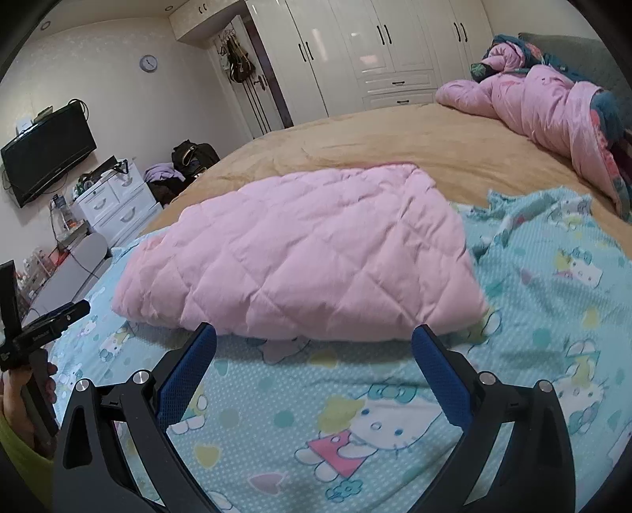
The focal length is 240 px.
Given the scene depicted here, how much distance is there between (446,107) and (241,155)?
1200 millimetres

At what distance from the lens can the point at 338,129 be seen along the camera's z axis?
3.296 ft

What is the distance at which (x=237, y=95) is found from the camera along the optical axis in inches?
102.56

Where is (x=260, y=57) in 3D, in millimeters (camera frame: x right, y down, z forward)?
(-593, -2229, 1925)

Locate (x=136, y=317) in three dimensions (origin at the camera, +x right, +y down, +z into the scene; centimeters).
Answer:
(-28.8, 9.4, 30.7)

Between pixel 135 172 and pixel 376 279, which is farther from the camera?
pixel 135 172

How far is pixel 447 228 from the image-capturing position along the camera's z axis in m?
0.219

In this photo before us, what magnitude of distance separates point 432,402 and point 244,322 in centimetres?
20.2

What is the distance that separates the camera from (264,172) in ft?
2.446

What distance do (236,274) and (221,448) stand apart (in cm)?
19.0

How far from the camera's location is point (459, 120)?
755 mm

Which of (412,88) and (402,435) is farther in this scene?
(412,88)

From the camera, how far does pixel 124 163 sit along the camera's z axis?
1.193m

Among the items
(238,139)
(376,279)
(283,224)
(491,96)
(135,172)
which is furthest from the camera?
(238,139)

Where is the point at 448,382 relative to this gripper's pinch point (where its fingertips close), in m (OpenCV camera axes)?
(0.047, 0.008, -0.059)

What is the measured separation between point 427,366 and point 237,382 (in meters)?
0.227

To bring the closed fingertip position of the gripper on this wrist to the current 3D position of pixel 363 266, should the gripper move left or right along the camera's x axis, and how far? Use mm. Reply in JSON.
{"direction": "right", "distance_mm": 45}

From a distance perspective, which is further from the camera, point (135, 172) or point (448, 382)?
point (135, 172)

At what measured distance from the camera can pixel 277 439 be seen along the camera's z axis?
0.179 meters

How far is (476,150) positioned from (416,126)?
354mm

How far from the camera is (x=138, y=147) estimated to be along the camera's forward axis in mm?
1578

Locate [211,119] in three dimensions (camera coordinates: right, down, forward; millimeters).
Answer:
(-1285, -1732, 2448)

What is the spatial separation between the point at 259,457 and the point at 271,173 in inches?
28.22

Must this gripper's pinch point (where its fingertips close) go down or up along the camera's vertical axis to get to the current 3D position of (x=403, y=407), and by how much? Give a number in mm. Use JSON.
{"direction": "down", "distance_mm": 94}

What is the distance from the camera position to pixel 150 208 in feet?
4.771

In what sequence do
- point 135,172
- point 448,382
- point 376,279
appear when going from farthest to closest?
point 135,172 → point 376,279 → point 448,382

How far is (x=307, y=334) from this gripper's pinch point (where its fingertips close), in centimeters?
10.8
